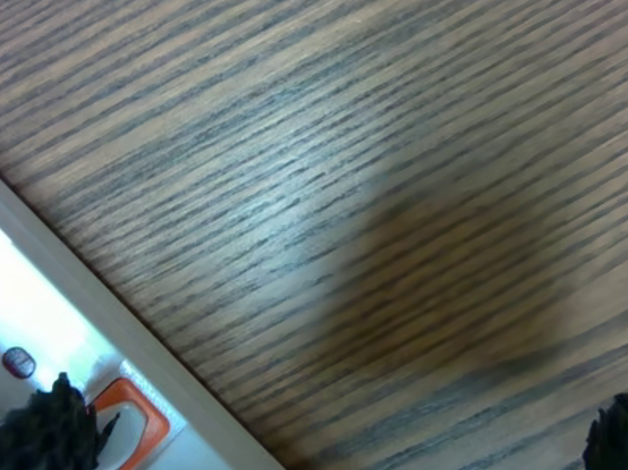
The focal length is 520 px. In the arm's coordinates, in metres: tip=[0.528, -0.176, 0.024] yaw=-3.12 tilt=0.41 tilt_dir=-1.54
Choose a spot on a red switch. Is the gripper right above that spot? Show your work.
Red switch: at (121, 424)
Spot straight below the gripper: (356, 375)
Error right in the image: about -0.047 m
Error up in the image: about -0.004 m
Image right, in the arm's axes = (cos(yaw), sin(yaw)) = (cos(-3.12), sin(-3.12)) = (-1.000, -0.022)
Image up, in the arm's axes = (-sin(yaw), cos(yaw)) = (0.022, -1.000)
Move = error right * image right + error up * image up = -0.047 * (-1.000, -0.022) + (-0.004) * (0.022, -1.000) = (0.047, 0.005) m
Target = tip + move = (0.528, -0.176) + (0.047, 0.005) = (0.575, -0.171) m
Length of the move = sqrt(0.047^2 + 0.005^2) = 0.047 m
Lined up (within 0.02 m)? 0.047 >= 0.02, so no
